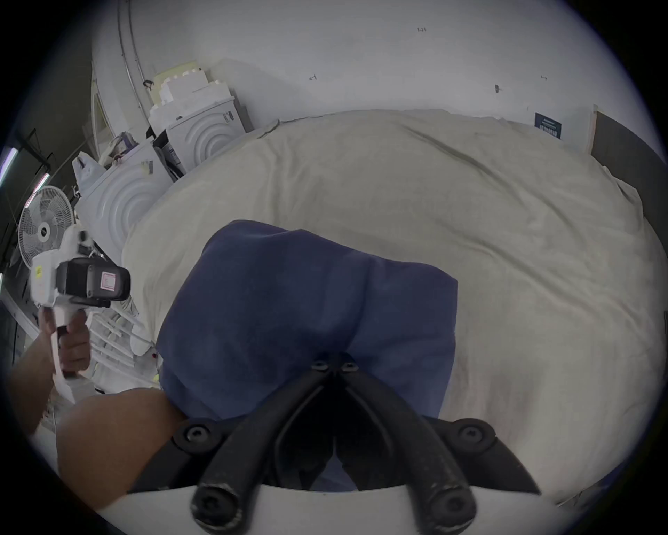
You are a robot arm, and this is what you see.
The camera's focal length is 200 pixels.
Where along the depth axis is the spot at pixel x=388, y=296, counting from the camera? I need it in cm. 12.6 centimetres
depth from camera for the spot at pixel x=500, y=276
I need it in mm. 136 millimetres
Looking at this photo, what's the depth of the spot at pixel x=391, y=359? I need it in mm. 109 millimetres
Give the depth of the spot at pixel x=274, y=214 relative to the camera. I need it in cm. 25.9 centimetres
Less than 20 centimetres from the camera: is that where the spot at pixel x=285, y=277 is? yes
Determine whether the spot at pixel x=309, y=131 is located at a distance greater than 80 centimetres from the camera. no
